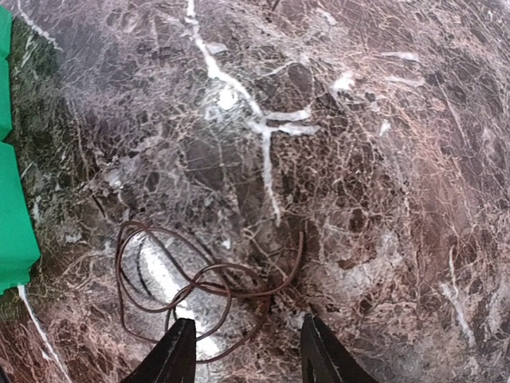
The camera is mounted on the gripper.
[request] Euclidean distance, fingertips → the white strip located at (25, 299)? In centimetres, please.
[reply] About 18.7 centimetres
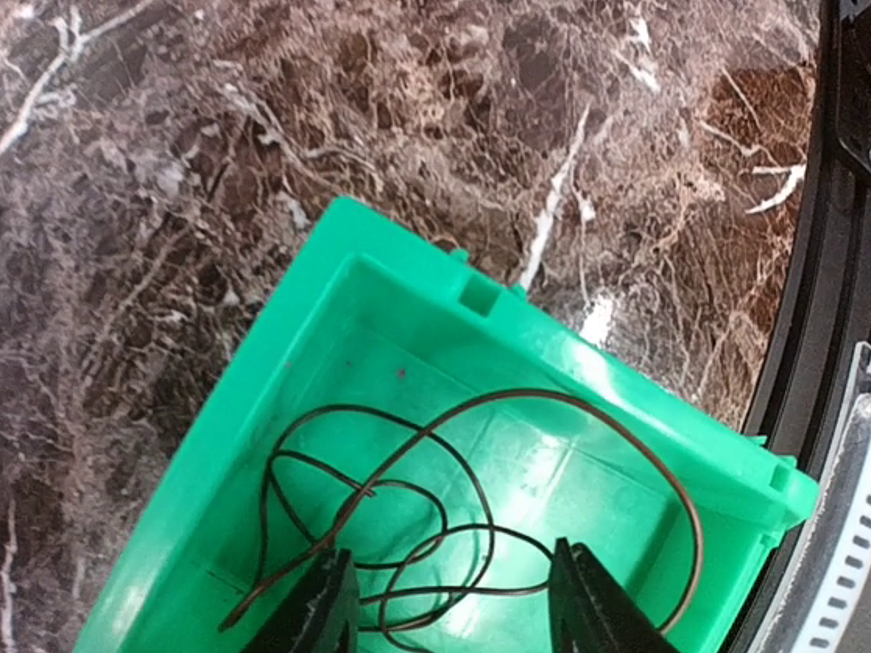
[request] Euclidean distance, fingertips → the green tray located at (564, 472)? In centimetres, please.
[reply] About 9.3 centimetres
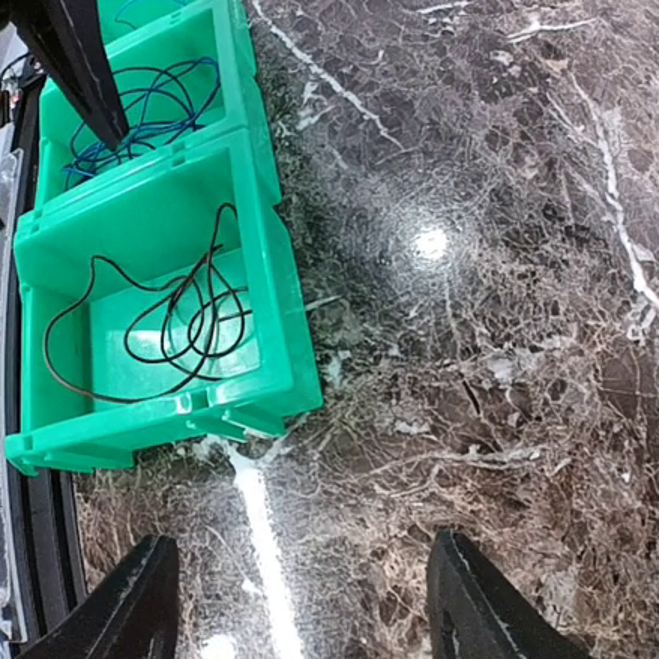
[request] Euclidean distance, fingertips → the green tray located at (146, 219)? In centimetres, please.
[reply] About 19.8 centimetres
